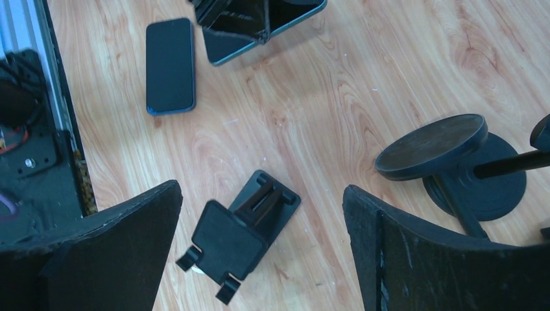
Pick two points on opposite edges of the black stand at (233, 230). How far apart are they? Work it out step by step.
Physical size ≈ 12.8 cm
Edges: (205, 272), (272, 177)
Apparent size = sqrt((272 - 205)^2 + (272 - 177)^2) = 116 px
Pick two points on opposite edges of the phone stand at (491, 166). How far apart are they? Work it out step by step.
Physical size ≈ 12.8 cm
Edges: (436, 121), (523, 192)
Apparent size = sqrt((523 - 436)^2 + (192 - 121)^2) = 112 px
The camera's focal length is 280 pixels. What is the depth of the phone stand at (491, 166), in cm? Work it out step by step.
Depth = focal length * physical size / apparent size = 280 * 12.8 / 112 = 32.0 cm
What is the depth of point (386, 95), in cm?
37.1
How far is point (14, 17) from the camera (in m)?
0.452
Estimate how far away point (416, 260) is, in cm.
7.2
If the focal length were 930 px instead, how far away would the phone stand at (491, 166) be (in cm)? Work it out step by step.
Depth = focal length * physical size / apparent size = 930 * 12.8 / 112 = 106.3 cm
